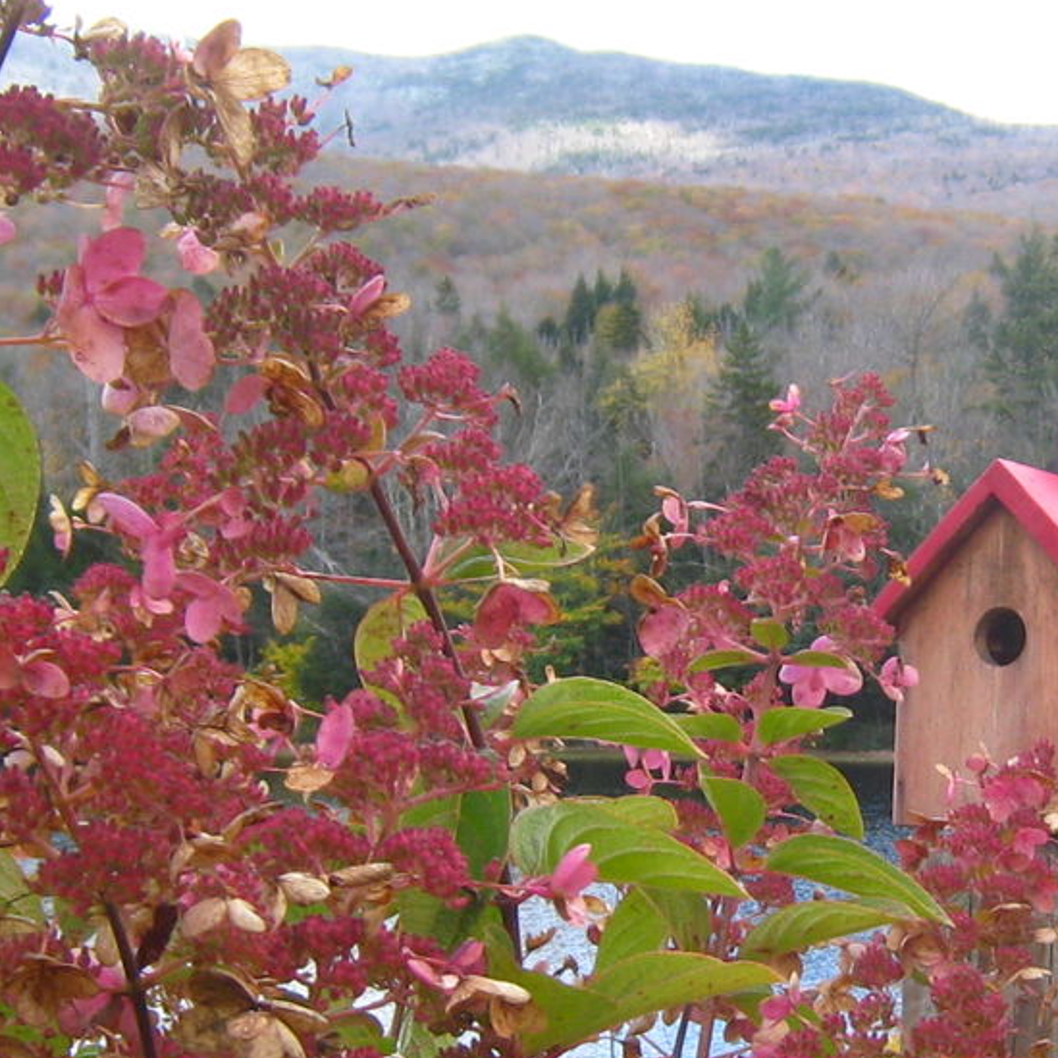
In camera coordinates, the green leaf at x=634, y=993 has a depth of 90.4cm.
